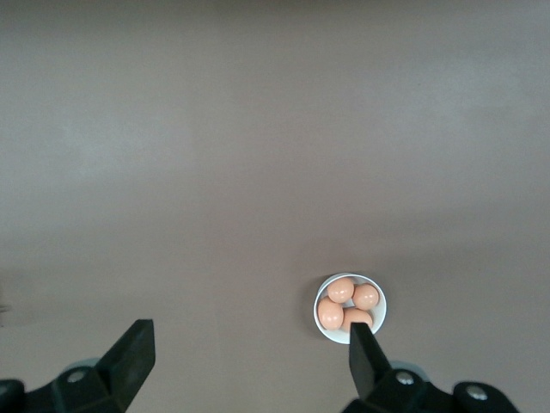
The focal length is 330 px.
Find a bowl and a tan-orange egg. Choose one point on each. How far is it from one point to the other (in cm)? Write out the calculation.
Bowl: at (339, 335), depth ≈ 54.5 cm
Tan-orange egg: at (352, 314), depth ≈ 53.8 cm
Difference across the image ≈ 4.3 cm
Depth difference = 54.5 - 53.8 = 0.7 cm
Distance = sqrt(difference across the image^2 + depth difference^2) = sqrt(4.3^2 + 0.7^2) = 4.4 cm
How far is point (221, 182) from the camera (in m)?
0.552
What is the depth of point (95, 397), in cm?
9.6
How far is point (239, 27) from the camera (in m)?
0.524
